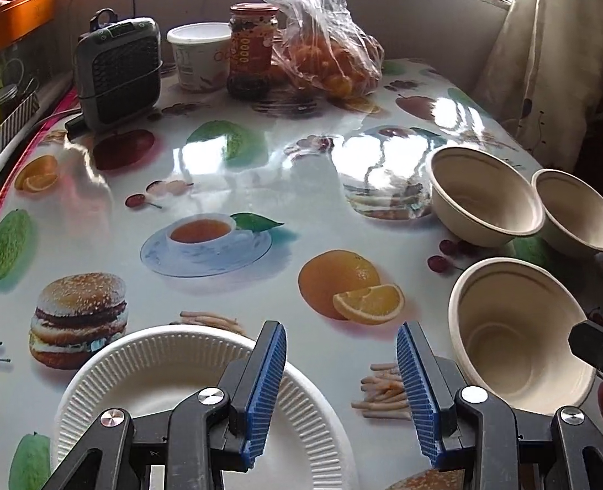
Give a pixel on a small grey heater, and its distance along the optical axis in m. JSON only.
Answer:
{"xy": [117, 72], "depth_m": 0.325}

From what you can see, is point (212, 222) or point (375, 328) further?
point (212, 222)

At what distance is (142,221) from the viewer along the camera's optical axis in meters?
0.28

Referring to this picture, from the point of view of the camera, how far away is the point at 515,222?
296mm

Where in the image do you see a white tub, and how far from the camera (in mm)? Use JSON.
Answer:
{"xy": [199, 53], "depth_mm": 410}

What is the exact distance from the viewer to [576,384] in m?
0.17

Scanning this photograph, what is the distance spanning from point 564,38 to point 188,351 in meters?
0.74

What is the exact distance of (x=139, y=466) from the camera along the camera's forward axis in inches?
2.60

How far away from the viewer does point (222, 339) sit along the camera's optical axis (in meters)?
0.19

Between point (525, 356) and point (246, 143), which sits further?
point (246, 143)

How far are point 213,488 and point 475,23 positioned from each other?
92.1cm

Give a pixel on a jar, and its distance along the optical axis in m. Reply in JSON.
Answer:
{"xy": [253, 47], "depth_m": 0.391}

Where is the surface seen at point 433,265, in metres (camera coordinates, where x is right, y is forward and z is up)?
(0.114, 0.278, -0.018)

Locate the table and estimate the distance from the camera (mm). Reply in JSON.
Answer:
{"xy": [242, 183], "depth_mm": 326}

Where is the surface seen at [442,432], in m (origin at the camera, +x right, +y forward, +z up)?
(0.032, 0.067, -0.045)

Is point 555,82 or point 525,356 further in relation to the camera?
point 555,82

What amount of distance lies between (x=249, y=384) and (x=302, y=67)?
47.2 cm

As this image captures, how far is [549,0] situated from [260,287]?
70.2cm

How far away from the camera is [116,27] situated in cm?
29.4

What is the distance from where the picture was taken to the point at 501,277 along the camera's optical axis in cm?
23.0

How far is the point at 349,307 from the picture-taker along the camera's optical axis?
24.7cm
